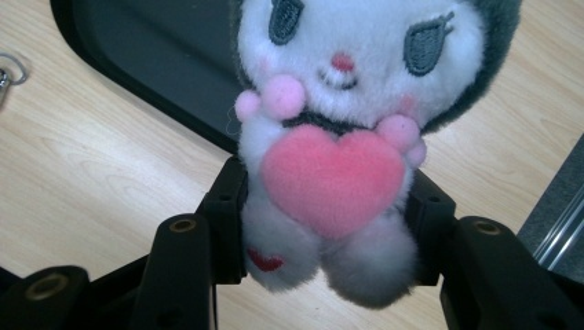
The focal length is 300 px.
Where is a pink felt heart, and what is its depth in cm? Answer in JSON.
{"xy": [334, 180], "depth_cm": 7.0}
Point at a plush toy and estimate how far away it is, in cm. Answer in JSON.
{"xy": [368, 70], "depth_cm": 7.0}
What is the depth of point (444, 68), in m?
0.070
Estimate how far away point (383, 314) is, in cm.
31.8
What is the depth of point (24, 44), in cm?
29.6
